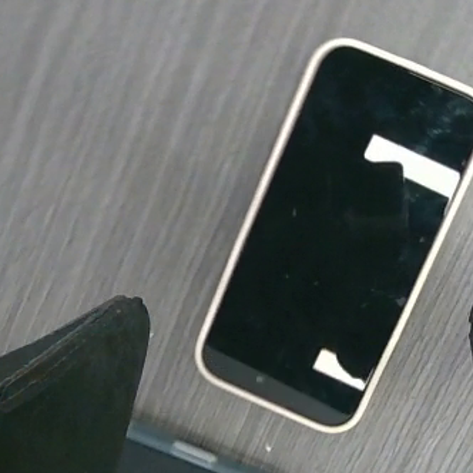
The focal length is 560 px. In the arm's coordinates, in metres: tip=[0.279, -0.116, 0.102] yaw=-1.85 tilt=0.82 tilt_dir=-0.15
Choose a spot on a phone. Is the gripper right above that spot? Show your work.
Phone: at (383, 136)
Going straight down, the gripper lands at: (335, 278)
Gap right in the image ≈ 0.019 m
Gap up in the image ≈ 0.056 m
Image right, in the arm's axes = (cos(yaw), sin(yaw)) = (cos(-1.85), sin(-1.85)) = (-0.276, -0.961)
Image up, in the arm's axes = (-sin(yaw), cos(yaw)) = (0.961, -0.276)
Move = gap right * image right + gap up * image up = 0.019 * (-0.276, -0.961) + 0.056 * (0.961, -0.276) = (0.049, -0.034) m
New position = tip + move = (0.279, -0.116) + (0.049, -0.034) = (0.328, -0.150) m
Distance to move = sqrt(0.049^2 + (-0.034)^2) = 0.060 m
Lined up (within 0.02 m)? 0.060 >= 0.02, so no
